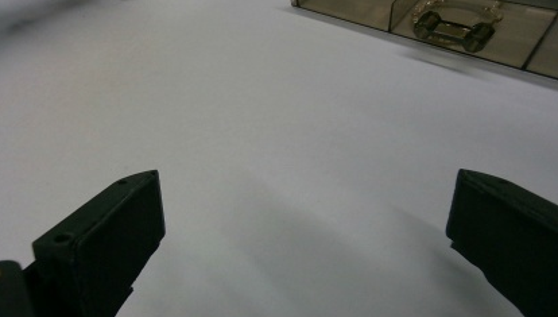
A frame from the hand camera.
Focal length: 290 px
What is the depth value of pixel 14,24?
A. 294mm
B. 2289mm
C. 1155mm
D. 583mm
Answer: A.
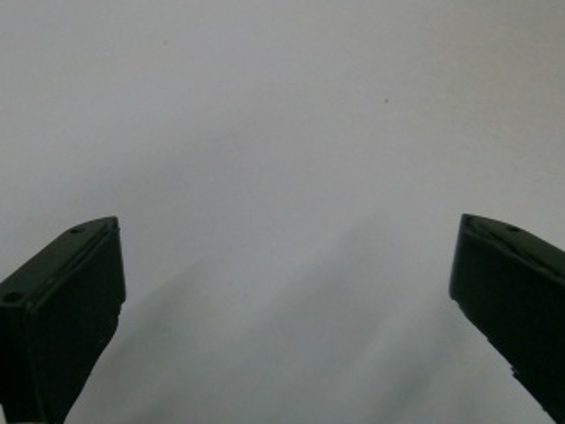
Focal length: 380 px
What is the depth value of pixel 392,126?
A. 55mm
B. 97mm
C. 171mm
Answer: C.
